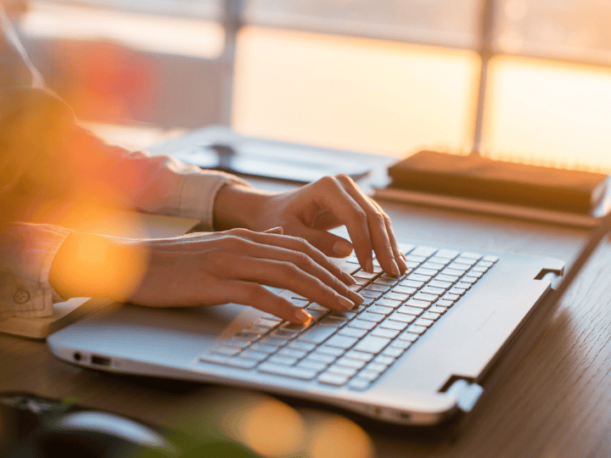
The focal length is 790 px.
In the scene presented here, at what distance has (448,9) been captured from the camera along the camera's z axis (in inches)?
152

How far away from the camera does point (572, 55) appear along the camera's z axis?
3.66 m

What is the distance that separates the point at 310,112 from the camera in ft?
14.7

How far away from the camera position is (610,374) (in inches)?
26.1

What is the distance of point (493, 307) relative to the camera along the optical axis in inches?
28.7

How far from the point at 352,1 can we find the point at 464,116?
2.78 ft

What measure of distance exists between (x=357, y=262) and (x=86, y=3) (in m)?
4.39

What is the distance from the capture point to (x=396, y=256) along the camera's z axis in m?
0.84

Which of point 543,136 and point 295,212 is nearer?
point 295,212

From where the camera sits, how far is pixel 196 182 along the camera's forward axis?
1.05 m

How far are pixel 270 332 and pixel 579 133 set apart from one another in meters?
3.56

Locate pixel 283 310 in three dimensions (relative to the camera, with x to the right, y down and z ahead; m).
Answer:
(-0.02, 0.07, 0.65)

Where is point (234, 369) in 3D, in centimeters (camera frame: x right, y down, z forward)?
(-5, 10, 57)

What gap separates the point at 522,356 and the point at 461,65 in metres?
3.36

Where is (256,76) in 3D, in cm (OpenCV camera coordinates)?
(-27, -86, 448)

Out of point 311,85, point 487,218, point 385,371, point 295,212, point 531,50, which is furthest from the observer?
point 311,85

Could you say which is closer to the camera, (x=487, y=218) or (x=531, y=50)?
(x=487, y=218)

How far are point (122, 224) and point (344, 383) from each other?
50 cm

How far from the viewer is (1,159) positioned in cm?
113

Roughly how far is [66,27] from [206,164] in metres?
3.76

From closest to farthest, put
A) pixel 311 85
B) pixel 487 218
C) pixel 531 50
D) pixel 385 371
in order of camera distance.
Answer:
1. pixel 385 371
2. pixel 487 218
3. pixel 531 50
4. pixel 311 85

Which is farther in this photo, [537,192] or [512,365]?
[537,192]

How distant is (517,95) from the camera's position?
3805 mm
